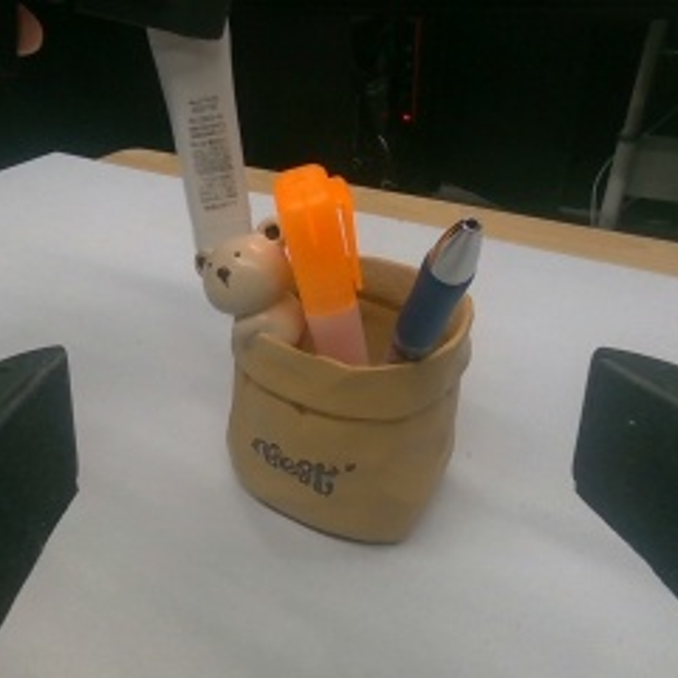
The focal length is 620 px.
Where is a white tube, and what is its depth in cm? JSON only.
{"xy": [193, 60], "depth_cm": 18.0}
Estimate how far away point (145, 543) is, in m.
0.221
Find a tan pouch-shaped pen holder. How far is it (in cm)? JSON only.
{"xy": [343, 430], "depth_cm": 18.6}
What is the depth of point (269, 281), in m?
0.183
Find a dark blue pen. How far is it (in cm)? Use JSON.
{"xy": [450, 261], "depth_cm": 11.0}
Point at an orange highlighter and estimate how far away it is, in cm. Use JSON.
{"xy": [312, 199], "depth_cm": 16.8}
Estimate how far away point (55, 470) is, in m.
0.088
